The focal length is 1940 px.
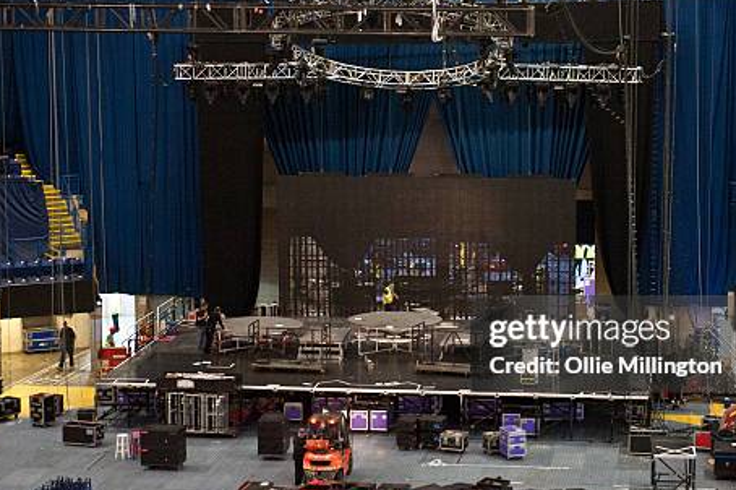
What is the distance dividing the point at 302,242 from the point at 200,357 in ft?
16.2

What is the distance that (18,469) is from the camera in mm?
28319

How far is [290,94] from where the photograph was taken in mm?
36121

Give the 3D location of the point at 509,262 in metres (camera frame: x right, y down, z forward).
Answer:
(2.59, 0.31, 35.36)

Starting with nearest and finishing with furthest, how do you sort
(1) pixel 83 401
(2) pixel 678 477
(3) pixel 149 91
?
(2) pixel 678 477 → (1) pixel 83 401 → (3) pixel 149 91

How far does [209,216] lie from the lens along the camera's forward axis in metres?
37.9

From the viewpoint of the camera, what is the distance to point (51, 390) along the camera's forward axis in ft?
111

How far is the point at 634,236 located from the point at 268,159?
847 cm

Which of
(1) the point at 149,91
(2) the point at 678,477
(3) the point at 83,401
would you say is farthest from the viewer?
(1) the point at 149,91

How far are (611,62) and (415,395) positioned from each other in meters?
8.56

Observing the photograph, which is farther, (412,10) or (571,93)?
(571,93)

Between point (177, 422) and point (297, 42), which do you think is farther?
point (297, 42)

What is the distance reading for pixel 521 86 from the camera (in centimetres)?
3640

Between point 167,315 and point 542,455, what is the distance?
509 inches

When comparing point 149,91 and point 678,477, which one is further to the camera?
point 149,91

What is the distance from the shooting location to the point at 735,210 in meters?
36.7

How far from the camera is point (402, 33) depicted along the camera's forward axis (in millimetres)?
26685

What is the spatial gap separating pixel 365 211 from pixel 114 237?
19.5ft

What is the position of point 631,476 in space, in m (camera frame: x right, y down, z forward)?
(3.73, 3.27, 27.38)

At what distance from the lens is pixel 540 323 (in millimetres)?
28537

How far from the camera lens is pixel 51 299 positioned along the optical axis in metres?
36.2

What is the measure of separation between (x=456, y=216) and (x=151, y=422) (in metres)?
7.73

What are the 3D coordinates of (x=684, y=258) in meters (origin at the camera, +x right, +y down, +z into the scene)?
(6.03, 0.26, 36.77)
